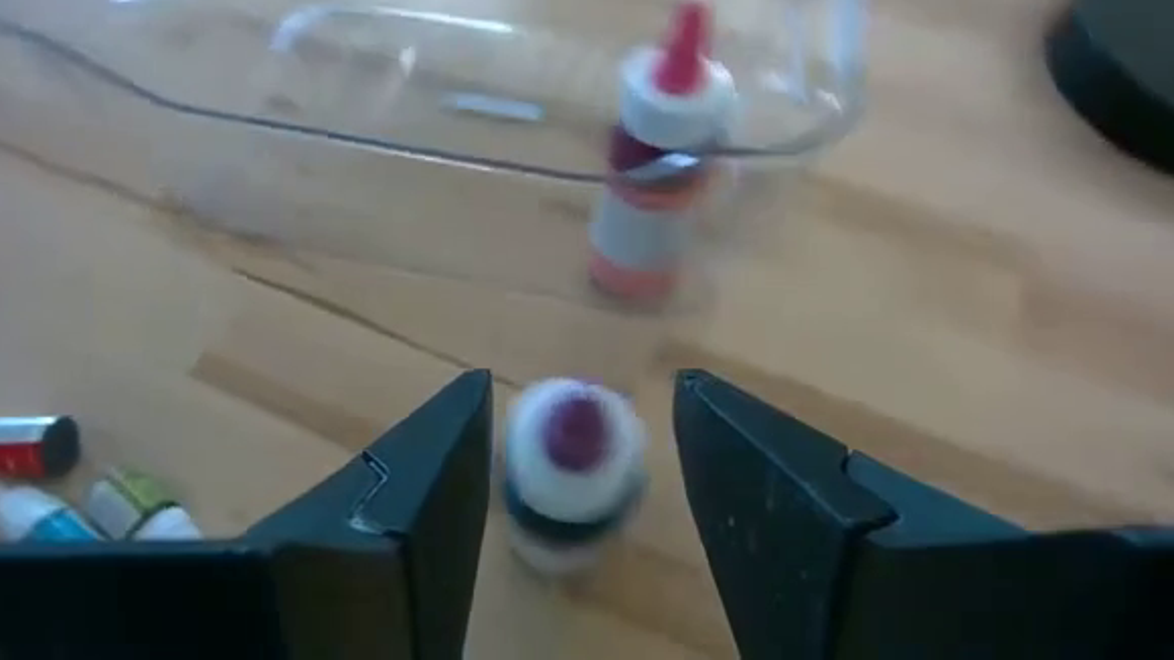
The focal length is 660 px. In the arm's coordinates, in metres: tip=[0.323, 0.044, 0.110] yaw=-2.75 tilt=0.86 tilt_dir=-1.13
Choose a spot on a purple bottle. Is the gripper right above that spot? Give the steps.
Purple bottle: at (575, 462)
Going straight down, the gripper lands at: (597, 443)
Error right in the picture ~ -0.004 m
Error up in the picture ~ -0.003 m
Picture right, in the arm's axes = (cos(yaw), sin(yaw)) = (cos(-2.75), sin(-2.75)) = (-0.924, -0.382)
Picture up, in the arm's axes = (-sin(yaw), cos(yaw)) = (0.382, -0.924)
Move = error right * picture right + error up * picture up = -0.004 * (-0.924, -0.382) + (-0.003) * (0.382, -0.924) = (0.003, 0.004) m
Goal = tip + move = (0.323, 0.044) + (0.003, 0.004) = (0.326, 0.048) m
Length of the move = sqrt(0.003**2 + 0.004**2) = 0.005 m
Lined up (within 0.02 m)? 0.005 < 0.02, so yes
